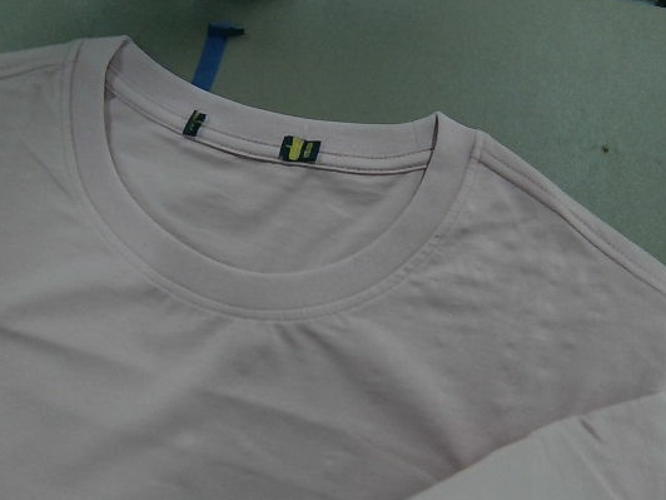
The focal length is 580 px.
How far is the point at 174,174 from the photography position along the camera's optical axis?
26.1cm

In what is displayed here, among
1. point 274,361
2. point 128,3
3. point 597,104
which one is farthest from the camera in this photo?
point 128,3

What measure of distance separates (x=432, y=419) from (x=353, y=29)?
0.593 ft

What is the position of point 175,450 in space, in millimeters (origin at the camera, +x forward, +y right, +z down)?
(232, -63, 80)

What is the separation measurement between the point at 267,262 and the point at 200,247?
0.099ft

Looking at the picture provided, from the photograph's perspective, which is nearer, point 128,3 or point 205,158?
point 205,158

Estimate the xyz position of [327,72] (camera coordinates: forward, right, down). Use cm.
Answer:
(27.2, -0.3, -8.3)

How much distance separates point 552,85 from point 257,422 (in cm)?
19.8

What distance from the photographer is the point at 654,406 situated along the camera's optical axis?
9.00 inches

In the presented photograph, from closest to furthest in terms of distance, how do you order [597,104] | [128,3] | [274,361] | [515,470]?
[515,470] → [274,361] → [597,104] → [128,3]

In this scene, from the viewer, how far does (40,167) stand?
0.265 metres

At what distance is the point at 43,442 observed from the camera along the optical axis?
0.768ft

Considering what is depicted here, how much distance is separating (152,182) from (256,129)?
53 mm

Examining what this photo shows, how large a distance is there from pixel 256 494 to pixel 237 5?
0.222 meters

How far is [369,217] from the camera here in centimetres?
25.3

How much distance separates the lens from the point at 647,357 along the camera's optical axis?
0.766 feet

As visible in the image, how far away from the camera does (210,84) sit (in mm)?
272

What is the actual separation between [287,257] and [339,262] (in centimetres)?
2.3

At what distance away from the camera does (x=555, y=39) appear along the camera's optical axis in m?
0.272

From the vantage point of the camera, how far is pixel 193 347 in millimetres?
242

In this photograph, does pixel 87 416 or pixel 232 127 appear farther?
pixel 232 127

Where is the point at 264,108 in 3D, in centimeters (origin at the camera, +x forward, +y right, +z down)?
(26.9, -3.2, -6.6)

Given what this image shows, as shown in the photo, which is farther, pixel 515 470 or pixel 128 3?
pixel 128 3
